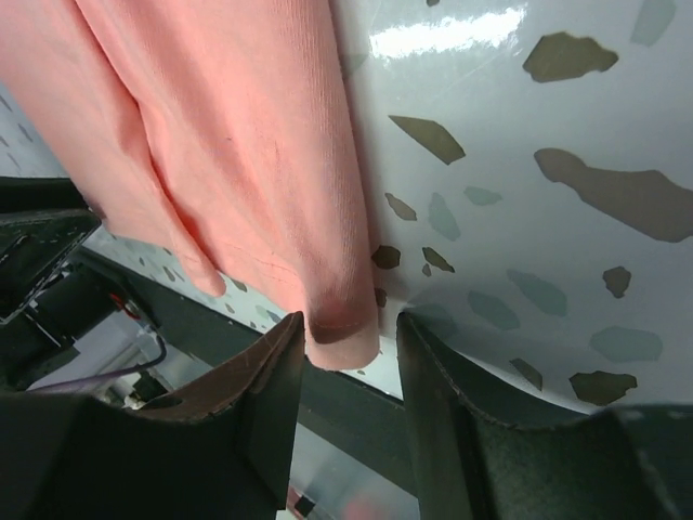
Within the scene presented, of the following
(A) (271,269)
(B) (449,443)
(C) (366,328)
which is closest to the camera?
(B) (449,443)

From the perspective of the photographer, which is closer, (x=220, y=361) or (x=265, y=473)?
(x=265, y=473)

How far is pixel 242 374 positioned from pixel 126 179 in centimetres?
16.0

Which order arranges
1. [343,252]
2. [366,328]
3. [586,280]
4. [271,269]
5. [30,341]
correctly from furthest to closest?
[30,341] > [271,269] > [366,328] > [343,252] > [586,280]

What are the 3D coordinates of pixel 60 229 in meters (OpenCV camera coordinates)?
(-0.171, -0.022, 0.244)

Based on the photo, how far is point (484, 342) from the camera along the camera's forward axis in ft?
0.425

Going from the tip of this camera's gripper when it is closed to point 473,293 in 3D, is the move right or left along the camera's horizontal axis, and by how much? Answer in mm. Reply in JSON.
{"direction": "right", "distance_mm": 34}

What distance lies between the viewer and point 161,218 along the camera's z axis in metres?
0.195

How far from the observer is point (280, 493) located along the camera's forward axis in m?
0.095

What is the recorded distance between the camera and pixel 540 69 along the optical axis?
6.9 cm

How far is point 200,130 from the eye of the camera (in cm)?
13.0

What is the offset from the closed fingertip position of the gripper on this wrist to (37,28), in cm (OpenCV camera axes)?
(-11.7, -10.7, 0.8)

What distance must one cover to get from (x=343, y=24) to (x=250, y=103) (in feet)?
0.121

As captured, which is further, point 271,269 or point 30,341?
point 30,341

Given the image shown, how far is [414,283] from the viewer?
13.1 cm

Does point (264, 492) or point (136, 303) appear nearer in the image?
point (264, 492)

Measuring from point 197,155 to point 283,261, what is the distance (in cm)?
4.7

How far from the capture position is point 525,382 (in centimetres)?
13.0

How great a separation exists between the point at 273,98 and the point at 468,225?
5.6 centimetres

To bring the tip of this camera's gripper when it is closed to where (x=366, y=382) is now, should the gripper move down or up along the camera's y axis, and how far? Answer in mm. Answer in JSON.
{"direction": "down", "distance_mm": 40}

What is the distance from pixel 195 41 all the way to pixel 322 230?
6.0 centimetres

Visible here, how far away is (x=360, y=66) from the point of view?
0.090 m

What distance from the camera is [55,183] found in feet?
0.839

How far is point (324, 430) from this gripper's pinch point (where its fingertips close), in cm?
20.3

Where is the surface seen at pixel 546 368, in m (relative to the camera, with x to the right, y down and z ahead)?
(0.054, 0.029, 0.120)

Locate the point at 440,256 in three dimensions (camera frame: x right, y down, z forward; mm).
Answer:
(23, -3, 115)

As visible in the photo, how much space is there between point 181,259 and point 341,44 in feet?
0.481
